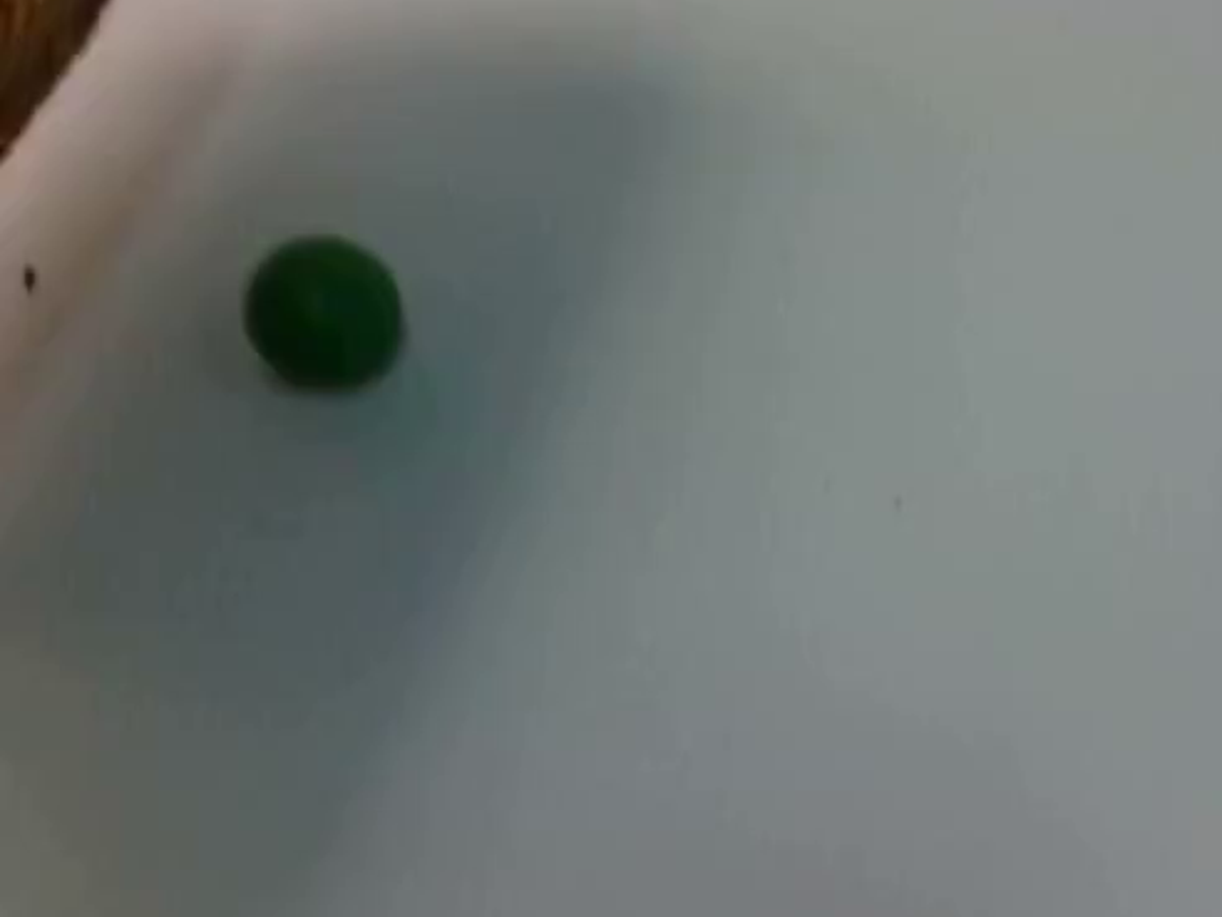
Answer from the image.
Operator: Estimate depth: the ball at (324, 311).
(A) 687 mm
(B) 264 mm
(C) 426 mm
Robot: C
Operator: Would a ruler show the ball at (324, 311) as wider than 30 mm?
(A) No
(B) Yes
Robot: B
